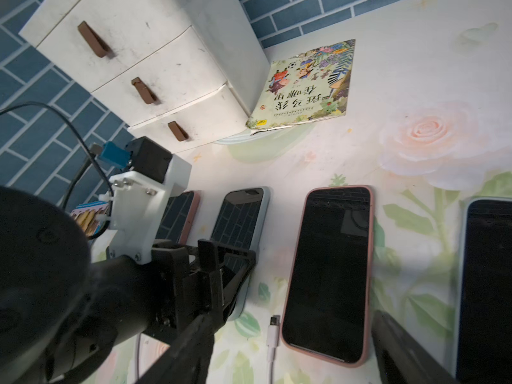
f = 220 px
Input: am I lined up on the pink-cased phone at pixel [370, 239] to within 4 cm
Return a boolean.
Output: False
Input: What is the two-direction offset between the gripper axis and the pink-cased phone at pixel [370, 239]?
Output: Move 7.5 cm to the right and 3.1 cm down.
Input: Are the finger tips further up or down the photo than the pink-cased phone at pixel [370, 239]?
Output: The finger tips are further down in the photo.
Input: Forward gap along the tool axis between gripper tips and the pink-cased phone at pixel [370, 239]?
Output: It's 10.0 cm.
